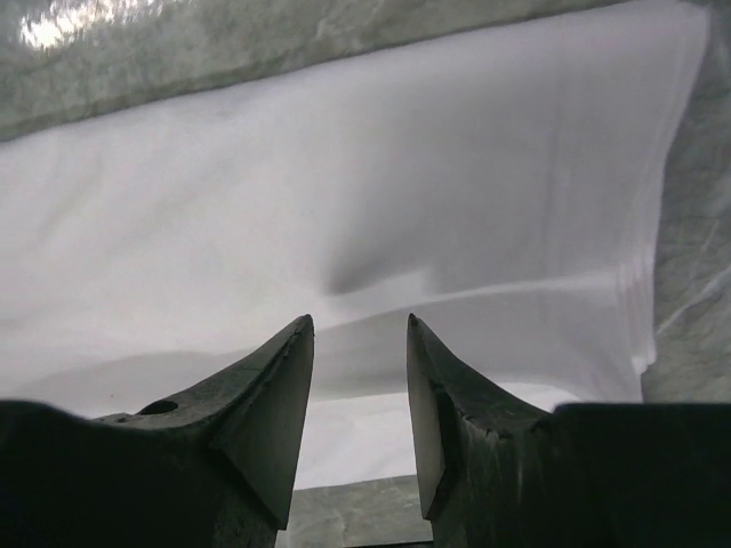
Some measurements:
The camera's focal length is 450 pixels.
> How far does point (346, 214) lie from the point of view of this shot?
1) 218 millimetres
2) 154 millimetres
2)
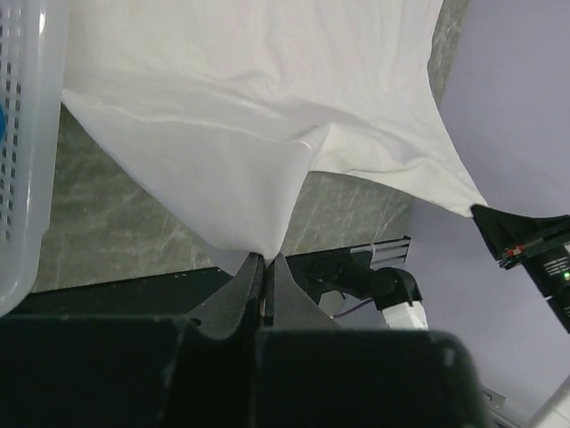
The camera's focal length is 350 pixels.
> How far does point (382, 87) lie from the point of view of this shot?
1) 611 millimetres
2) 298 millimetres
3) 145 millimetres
1)
